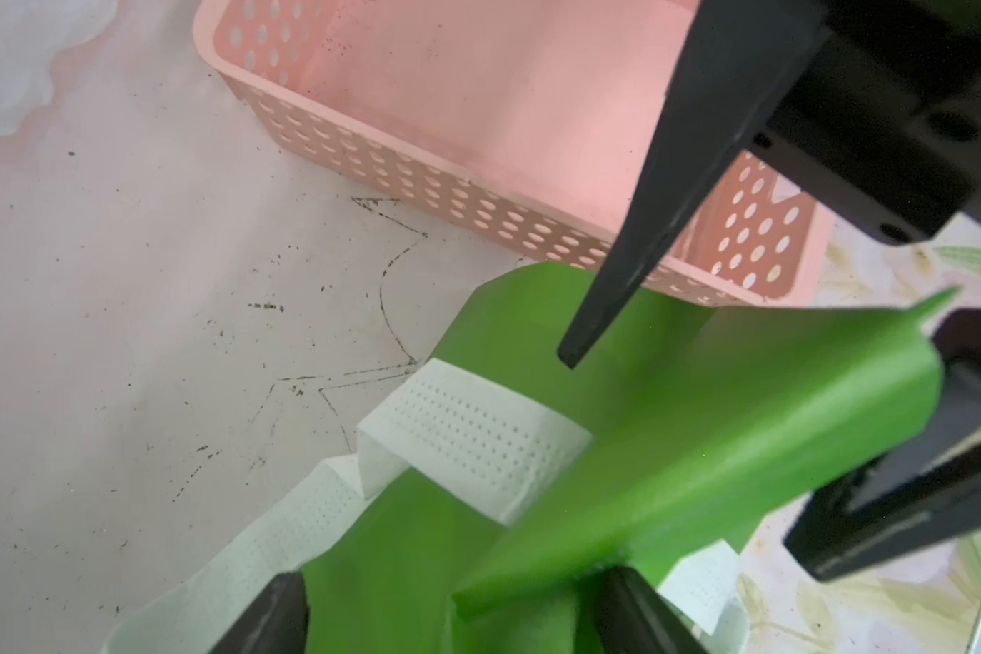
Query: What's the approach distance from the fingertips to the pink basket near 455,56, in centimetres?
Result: Approx. 28.3 cm.
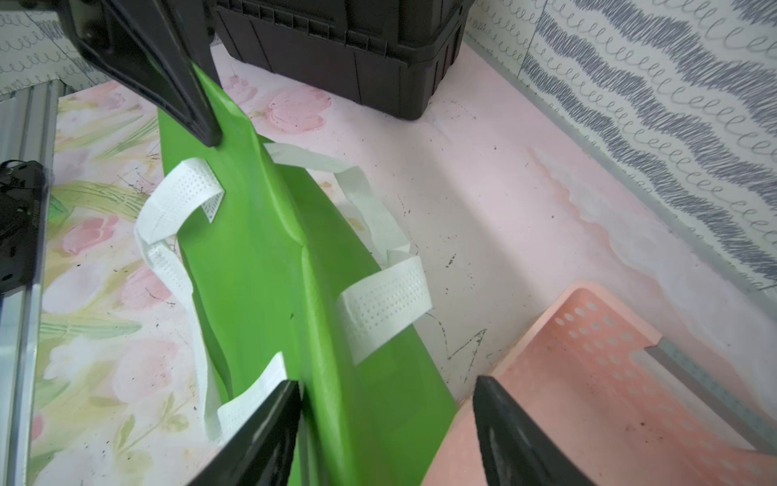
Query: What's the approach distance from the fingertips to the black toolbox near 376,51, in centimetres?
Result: Approx. 33.4 cm.
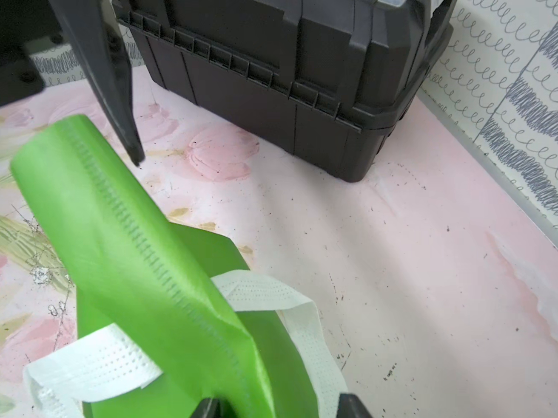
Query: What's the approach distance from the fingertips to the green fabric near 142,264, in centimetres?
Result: Approx. 1.5 cm.
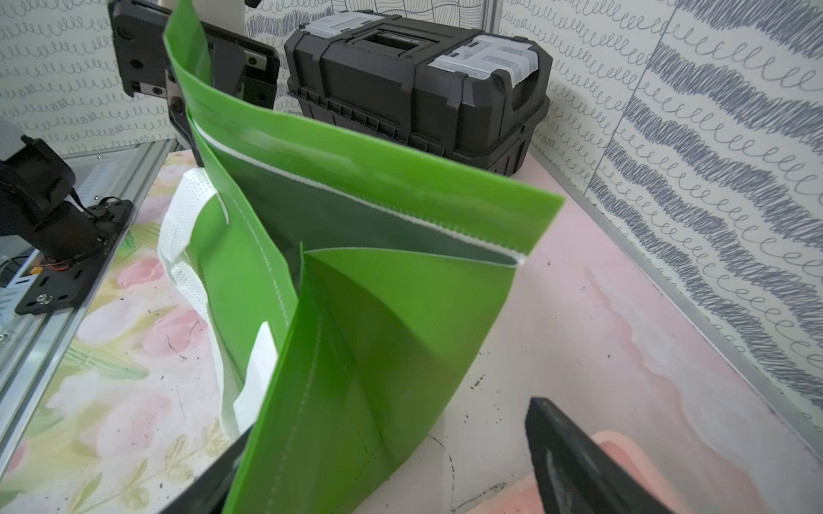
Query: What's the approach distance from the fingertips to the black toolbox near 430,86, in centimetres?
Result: Approx. 32.4 cm.
